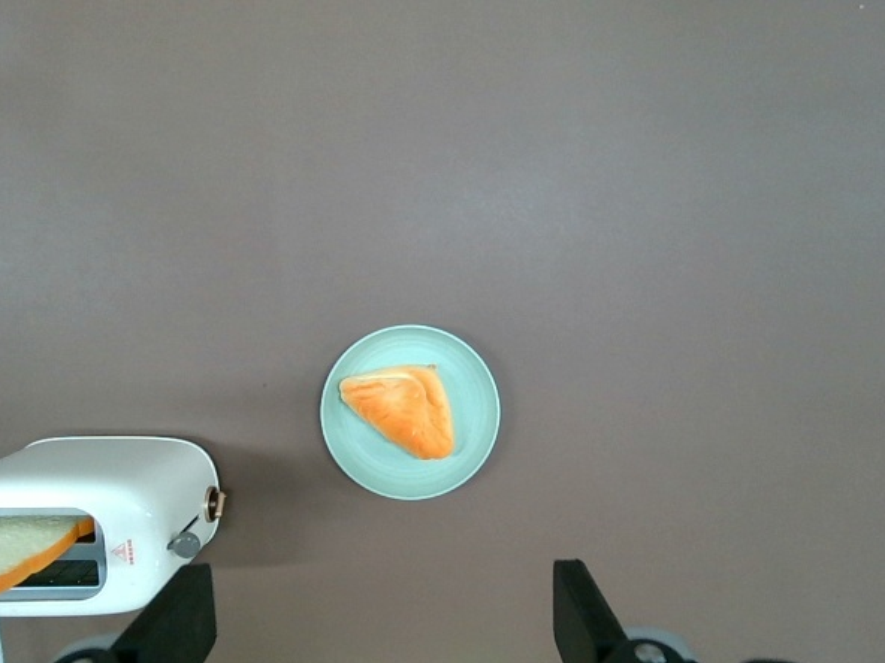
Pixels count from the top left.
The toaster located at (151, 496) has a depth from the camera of 52.0 cm.
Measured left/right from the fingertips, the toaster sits 24.0 cm to the left.
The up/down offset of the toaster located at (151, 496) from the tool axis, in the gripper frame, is 11.7 cm down.
